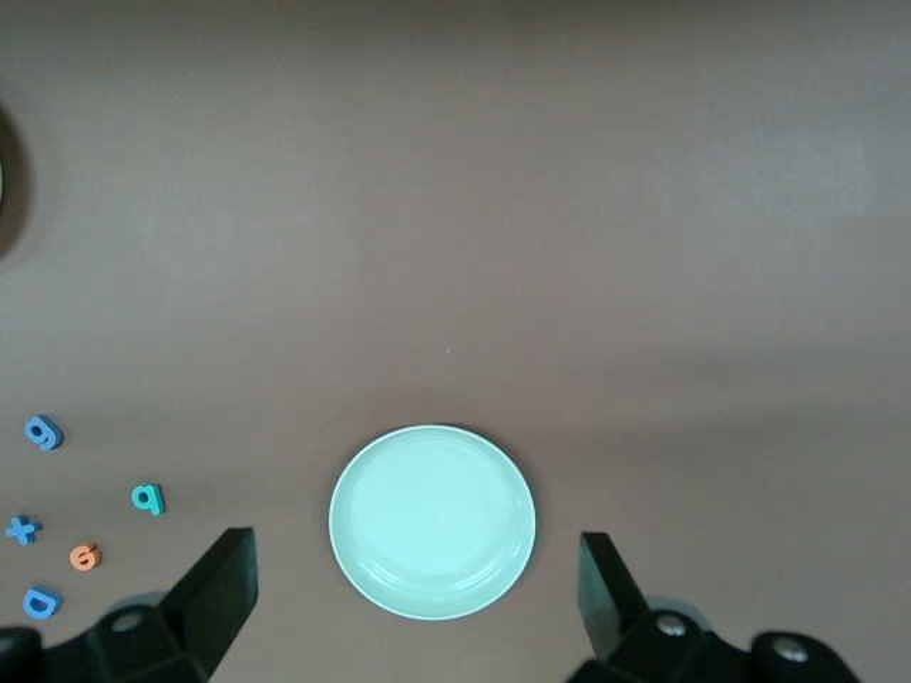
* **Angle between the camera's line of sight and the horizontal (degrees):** 83
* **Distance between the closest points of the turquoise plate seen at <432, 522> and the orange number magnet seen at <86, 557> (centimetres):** 24.7
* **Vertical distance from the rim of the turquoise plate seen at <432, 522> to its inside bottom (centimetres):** 1.7
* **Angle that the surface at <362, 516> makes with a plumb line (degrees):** 81
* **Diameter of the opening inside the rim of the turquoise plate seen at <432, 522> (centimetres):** 18.7
